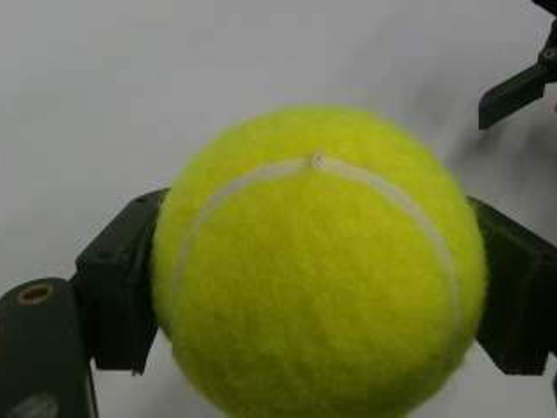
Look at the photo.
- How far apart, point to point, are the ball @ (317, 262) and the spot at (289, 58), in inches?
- 8.7 inches
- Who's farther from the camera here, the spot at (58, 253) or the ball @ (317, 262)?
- The spot at (58, 253)
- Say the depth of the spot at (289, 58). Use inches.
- 9.9 inches
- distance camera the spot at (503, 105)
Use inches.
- 8.7 inches
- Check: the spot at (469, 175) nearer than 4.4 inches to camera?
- No
